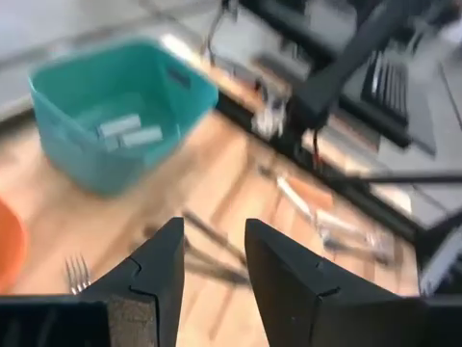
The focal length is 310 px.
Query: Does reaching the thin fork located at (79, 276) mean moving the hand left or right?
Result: left
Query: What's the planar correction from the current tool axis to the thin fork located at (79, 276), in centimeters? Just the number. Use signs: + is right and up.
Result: -14.0, -18.2
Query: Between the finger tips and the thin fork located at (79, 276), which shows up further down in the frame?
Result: the thin fork located at (79, 276)
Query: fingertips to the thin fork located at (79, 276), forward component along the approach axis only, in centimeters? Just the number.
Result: 21.0
